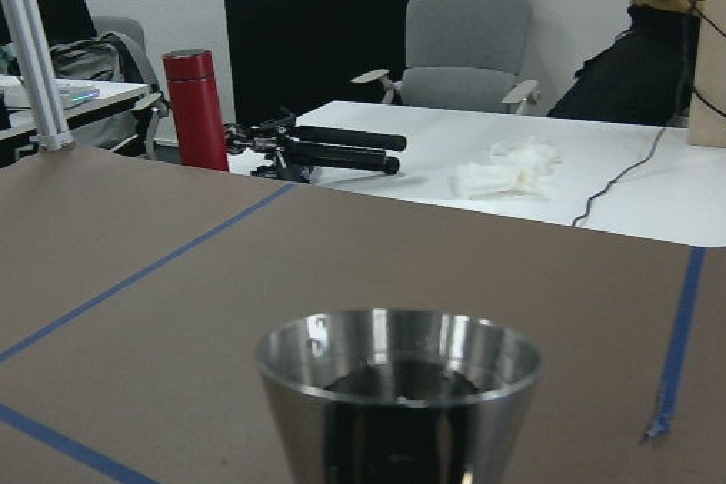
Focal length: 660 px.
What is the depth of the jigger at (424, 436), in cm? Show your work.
Actual size ≈ 6.6 cm
Edge pixels: (280, 436), (513, 436)
Apparent size = 513 - 280 = 233 px
Distance = focal length × actual size / apparent size = 660 × 6.6 / 233 = 18.7 cm
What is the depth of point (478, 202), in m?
0.910
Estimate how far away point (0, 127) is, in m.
1.476
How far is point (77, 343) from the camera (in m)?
0.474
